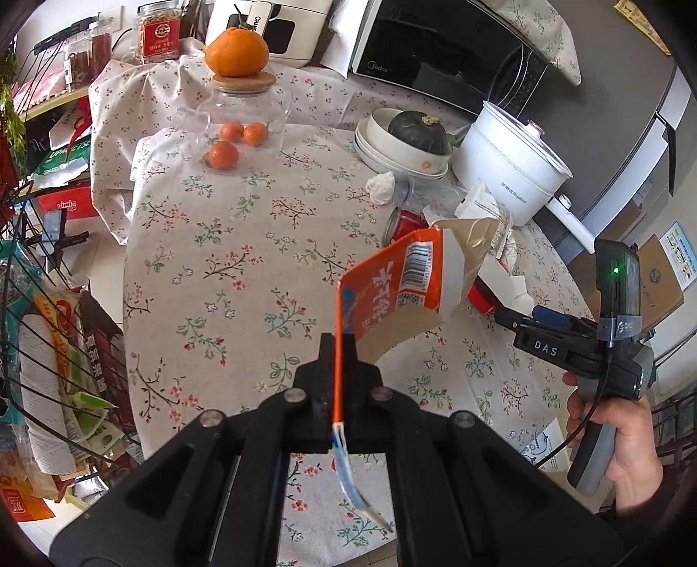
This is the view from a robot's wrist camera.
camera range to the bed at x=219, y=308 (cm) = bed not visible
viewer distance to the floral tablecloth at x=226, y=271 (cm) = 24.3
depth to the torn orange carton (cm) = 13.2
